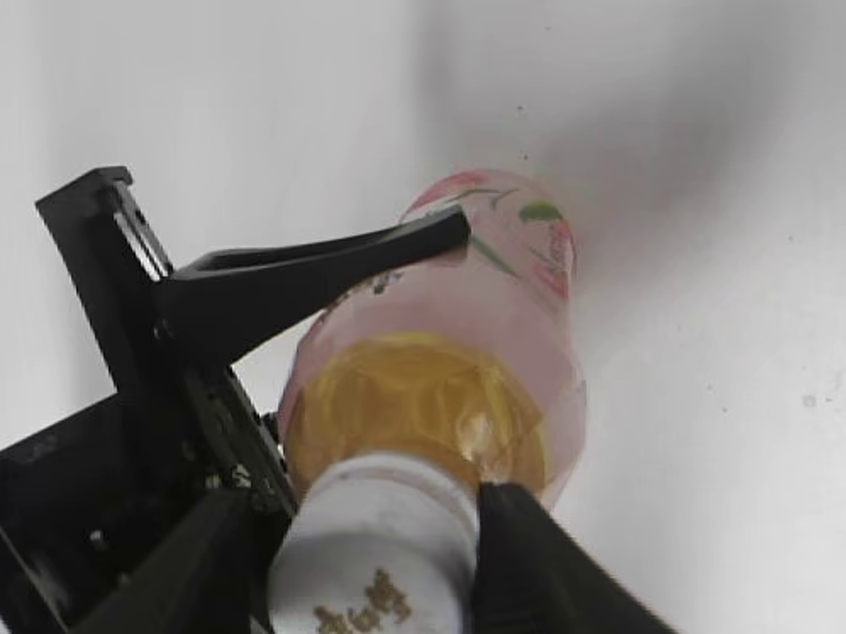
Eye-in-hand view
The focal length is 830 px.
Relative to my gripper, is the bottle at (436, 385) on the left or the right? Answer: Right
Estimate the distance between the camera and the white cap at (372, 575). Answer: Around 0.113 metres
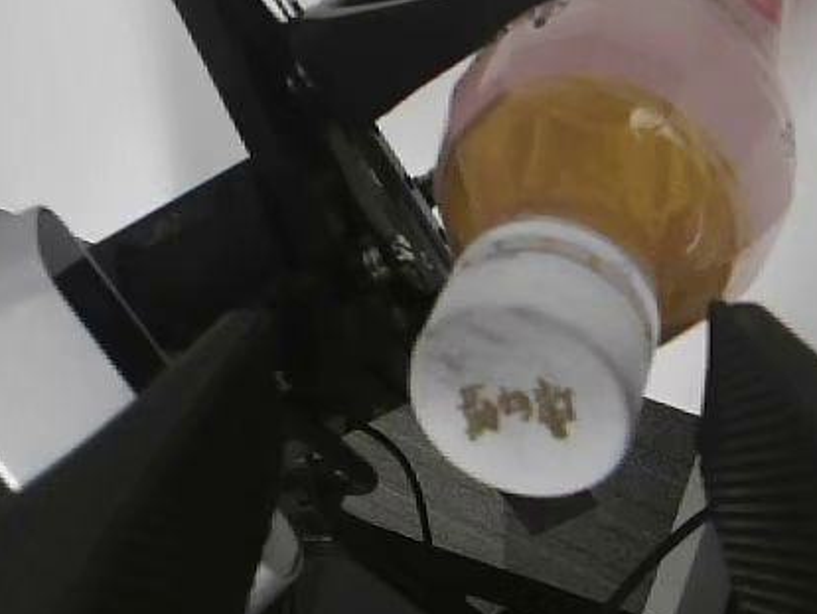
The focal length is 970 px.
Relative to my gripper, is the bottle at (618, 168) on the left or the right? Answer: Right
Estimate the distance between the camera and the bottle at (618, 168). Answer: Around 0.138 metres
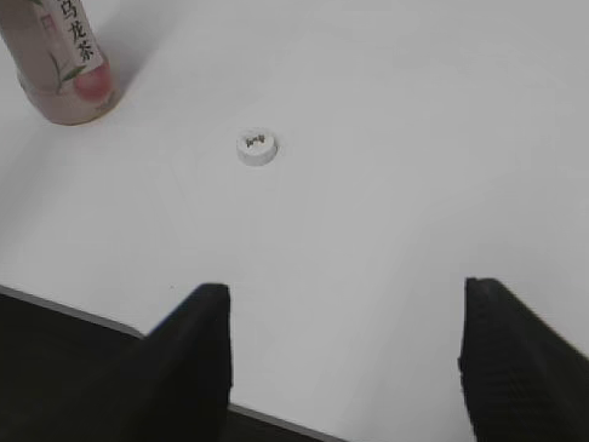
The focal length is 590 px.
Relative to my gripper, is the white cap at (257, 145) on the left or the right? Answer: Left
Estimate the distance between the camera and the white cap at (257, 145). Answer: Around 0.438 metres
